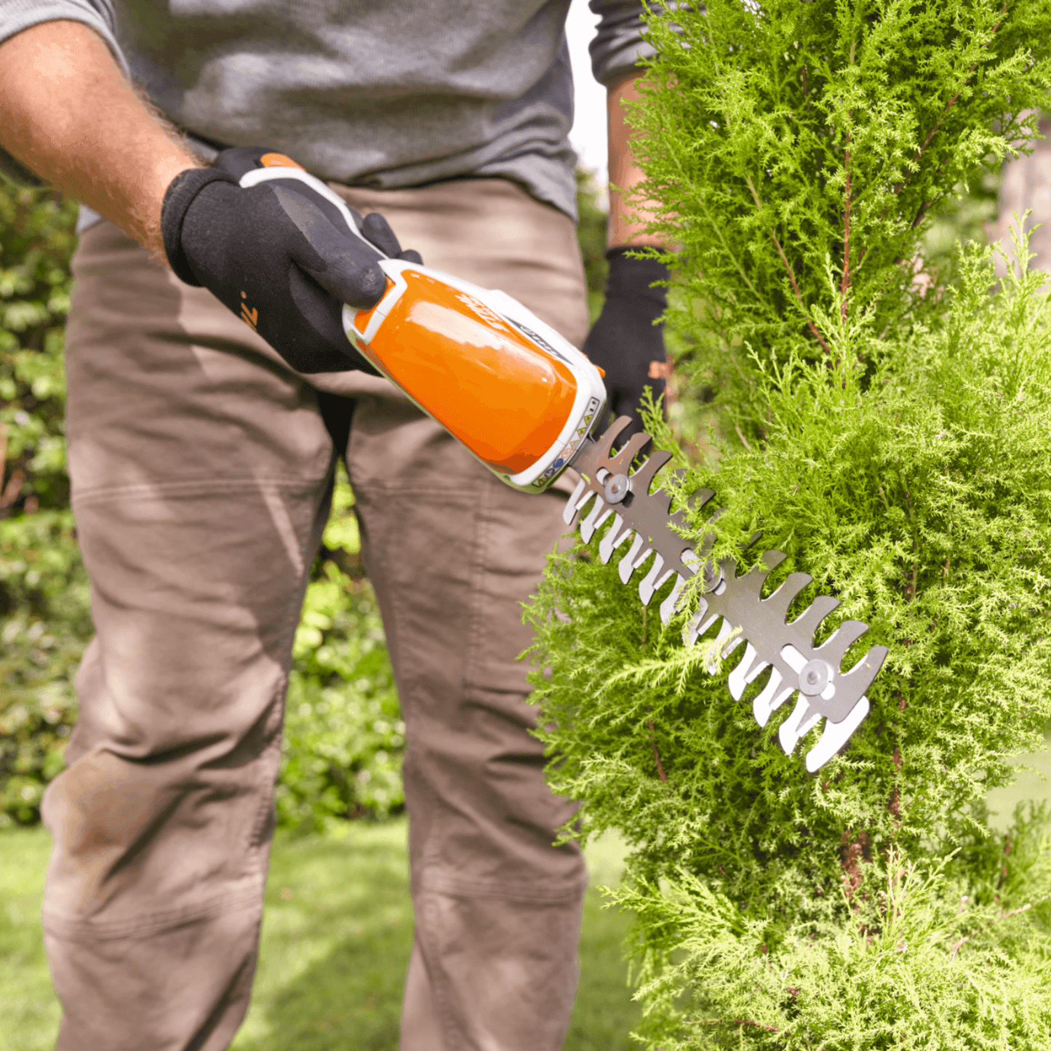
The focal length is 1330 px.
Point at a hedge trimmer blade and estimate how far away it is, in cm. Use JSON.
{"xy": [724, 599], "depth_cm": 70.3}
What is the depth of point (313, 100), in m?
0.947
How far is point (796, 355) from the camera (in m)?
0.754
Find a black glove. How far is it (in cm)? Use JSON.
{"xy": [276, 255], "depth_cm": 78.9}
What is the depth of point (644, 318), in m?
0.955
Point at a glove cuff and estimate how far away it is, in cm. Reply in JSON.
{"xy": [179, 212], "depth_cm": 81.6}
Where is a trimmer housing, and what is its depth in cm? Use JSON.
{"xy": [481, 371], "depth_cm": 76.0}
